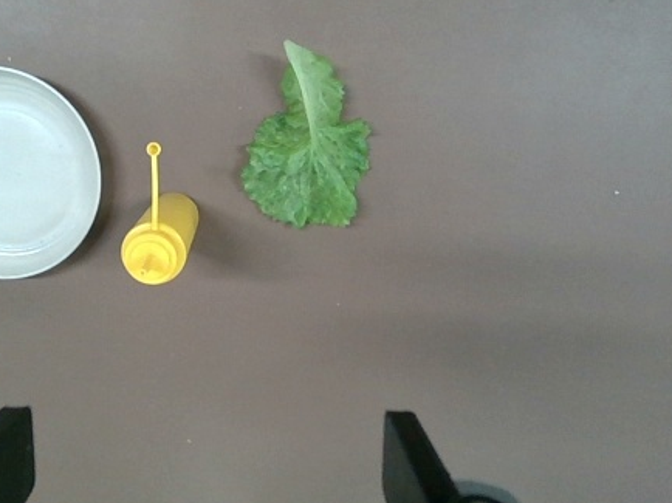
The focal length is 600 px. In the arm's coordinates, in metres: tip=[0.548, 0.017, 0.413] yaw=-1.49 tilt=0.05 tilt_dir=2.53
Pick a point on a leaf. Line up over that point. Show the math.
Leaf: at (308, 157)
Where the gripper would land: (252, 200)
Gap right in the picture ≈ 0.052 m
Gap up in the picture ≈ 0.044 m
Picture right, in the arm's axes = (cos(yaw), sin(yaw)) = (cos(-1.49), sin(-1.49)) = (0.081, -0.997)
Picture up, in the arm's axes = (-sin(yaw), cos(yaw)) = (0.997, 0.081)
Move = gap right × picture right + gap up × picture up = 0.052 × (0.081, -0.997) + 0.044 × (0.997, 0.081) = (0.048, -0.048) m
Goal = tip + move = (0.548, 0.017) + (0.048, -0.048) = (0.596, -0.031) m
Distance to move = √(0.048² + (-0.048)²) = 0.068 m
Lined up before moving (within 0.02 m)? 0.068 ≥ 0.02, so no
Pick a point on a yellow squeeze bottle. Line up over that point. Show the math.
Yellow squeeze bottle: at (158, 242)
Where the gripper would land: (252, 200)
Gap right in the picture ≈ -0.064 m
Gap up in the picture ≈ -0.007 m
Picture right, in the arm's axes = (cos(yaw), sin(yaw)) = (cos(-1.49), sin(-1.49)) = (0.081, -0.997)
Picture up, in the arm's axes = (-sin(yaw), cos(yaw)) = (0.997, 0.081)
Move = gap right × picture right + gap up × picture up = -0.064 × (0.081, -0.997) + (-0.007) × (0.997, 0.081) = (-0.012, 0.063) m
Goal = tip + move = (0.548, 0.017) + (-0.012, 0.063) = (0.536, 0.080) m
Distance to move = √((-0.012)² + 0.063²) = 0.064 m
Lined up before moving (within 0.02 m)? 0.064 ≥ 0.02, so no
